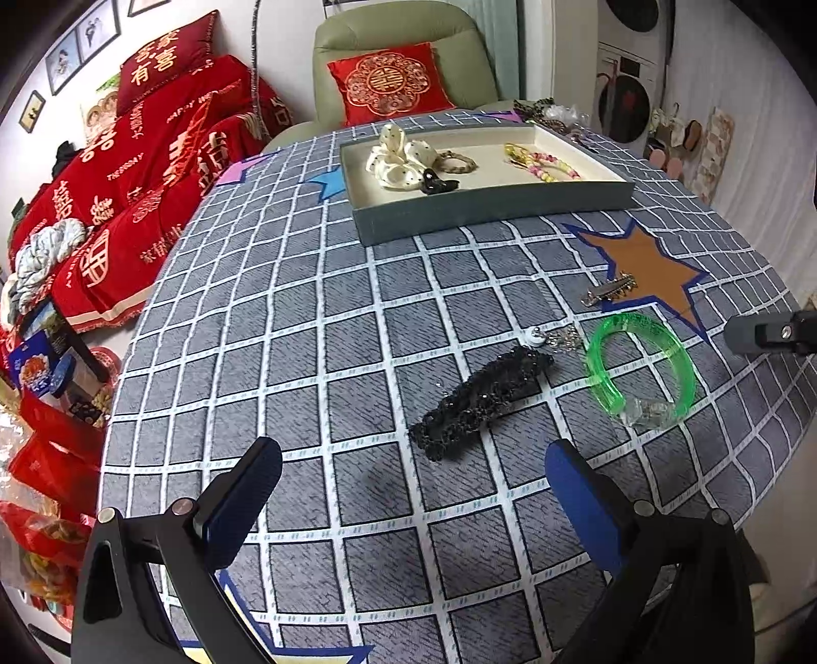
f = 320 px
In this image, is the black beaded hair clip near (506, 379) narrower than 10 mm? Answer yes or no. no
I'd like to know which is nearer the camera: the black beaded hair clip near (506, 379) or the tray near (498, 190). the black beaded hair clip
